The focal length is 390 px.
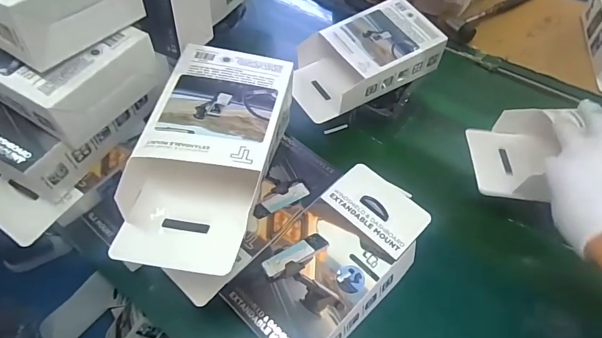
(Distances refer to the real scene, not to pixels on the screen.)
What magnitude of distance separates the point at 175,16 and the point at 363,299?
0.399 metres

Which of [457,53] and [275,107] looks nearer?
[275,107]

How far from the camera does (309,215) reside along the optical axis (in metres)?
0.516

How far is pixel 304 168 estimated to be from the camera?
563 mm

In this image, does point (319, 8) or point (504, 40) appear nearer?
point (504, 40)

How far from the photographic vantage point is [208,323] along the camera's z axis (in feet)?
1.671

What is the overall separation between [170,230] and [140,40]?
0.685ft

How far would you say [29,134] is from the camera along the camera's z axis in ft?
1.514

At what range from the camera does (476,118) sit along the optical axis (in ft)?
2.400

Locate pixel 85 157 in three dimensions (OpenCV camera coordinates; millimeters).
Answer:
(-256, -13, 495)

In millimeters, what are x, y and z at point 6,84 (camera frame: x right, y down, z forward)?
(-279, -80, 403)

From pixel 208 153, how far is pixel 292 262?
0.573ft

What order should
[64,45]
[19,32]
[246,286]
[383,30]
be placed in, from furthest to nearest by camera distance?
[383,30] → [246,286] → [64,45] → [19,32]

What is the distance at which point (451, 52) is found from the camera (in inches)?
32.17

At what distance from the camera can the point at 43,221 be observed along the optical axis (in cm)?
47.6

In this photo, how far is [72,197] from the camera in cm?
50.1

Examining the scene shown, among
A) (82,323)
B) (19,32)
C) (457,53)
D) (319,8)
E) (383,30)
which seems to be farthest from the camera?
(82,323)

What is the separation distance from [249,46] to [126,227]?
57.1 centimetres

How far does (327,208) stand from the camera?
0.519m

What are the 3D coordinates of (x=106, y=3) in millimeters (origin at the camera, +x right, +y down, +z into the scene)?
(-194, -167, 420)

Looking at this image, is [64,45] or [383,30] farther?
[383,30]

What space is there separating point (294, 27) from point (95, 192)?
2.105 feet

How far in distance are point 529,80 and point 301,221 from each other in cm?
57.6
